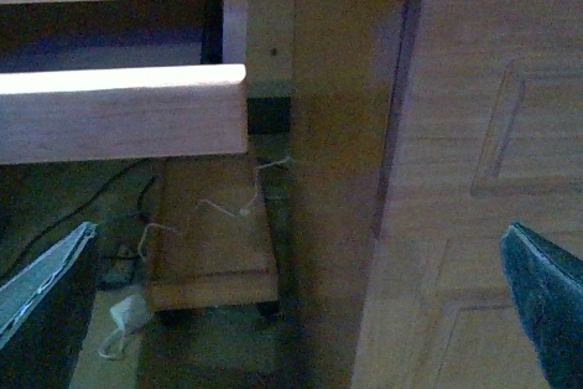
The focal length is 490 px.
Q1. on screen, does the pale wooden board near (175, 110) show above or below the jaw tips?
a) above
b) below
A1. a

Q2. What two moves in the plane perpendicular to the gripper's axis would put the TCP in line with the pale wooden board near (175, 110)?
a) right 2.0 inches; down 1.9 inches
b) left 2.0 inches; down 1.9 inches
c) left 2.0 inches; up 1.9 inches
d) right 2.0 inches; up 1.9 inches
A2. b

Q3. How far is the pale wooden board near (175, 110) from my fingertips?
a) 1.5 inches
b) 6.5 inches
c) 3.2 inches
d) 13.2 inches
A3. b

